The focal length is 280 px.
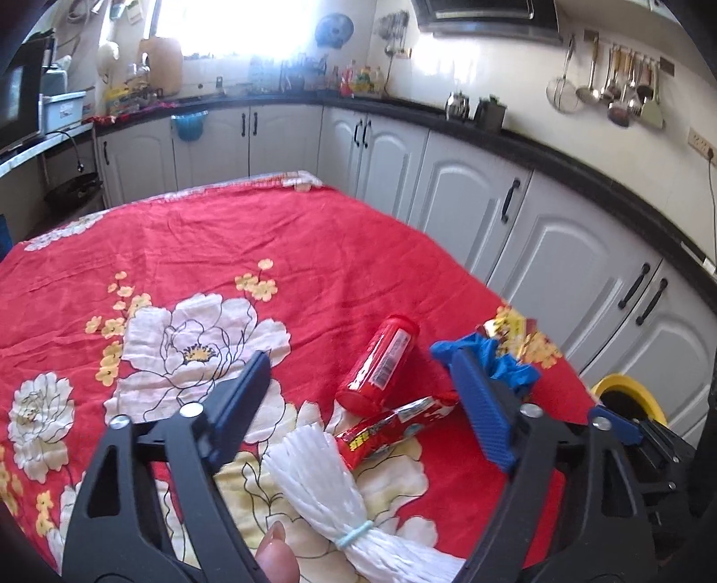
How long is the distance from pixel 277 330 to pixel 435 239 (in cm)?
79.4

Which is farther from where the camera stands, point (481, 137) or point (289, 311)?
point (481, 137)

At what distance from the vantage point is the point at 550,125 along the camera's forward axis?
826 mm

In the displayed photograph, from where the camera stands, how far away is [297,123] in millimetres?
1308

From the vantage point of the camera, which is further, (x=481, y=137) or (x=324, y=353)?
(x=481, y=137)

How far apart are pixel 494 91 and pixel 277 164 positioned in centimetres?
122.7

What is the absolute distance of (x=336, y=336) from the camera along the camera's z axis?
9.12 inches

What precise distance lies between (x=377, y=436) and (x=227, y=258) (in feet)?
0.814

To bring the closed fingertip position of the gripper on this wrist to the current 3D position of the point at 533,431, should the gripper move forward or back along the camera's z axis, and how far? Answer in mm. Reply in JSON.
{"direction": "back", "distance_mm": 73}

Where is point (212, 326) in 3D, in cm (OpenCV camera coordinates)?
(-12.7, 3.5, 21.5)

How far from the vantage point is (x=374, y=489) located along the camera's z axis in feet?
0.447

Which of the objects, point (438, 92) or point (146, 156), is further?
point (438, 92)

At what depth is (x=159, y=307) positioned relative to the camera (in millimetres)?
213

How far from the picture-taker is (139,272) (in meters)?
0.244

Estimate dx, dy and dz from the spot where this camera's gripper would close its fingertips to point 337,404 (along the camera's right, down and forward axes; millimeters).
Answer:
(-15, 50, 54)

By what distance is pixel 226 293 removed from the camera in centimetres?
24.9

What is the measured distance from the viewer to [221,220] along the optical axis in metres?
0.362

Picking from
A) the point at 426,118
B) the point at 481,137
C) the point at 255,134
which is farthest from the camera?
the point at 255,134

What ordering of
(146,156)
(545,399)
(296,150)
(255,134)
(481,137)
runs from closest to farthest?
(545,399), (481,137), (146,156), (255,134), (296,150)

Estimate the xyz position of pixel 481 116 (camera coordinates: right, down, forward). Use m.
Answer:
(0.543, -0.744, 0.959)

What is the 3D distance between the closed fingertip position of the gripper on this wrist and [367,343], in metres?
0.103

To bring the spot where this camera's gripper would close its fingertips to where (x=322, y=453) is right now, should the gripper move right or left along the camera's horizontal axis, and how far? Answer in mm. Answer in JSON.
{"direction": "left", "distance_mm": 19}

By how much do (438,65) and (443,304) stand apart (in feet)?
5.343

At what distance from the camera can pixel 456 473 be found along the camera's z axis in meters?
0.148

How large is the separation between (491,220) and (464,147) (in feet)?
0.767

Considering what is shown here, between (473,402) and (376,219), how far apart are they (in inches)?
13.50

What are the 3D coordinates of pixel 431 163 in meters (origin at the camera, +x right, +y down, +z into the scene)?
(0.246, -0.407, 0.839)
